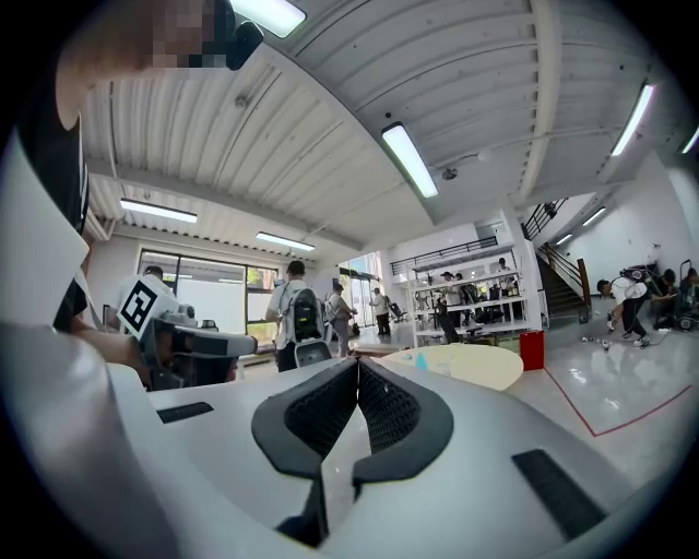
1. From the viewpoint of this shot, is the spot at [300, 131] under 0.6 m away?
Nope
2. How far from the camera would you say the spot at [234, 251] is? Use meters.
~3.45 m
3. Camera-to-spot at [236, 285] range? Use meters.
~3.75 m
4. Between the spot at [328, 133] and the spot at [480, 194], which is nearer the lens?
The spot at [328, 133]
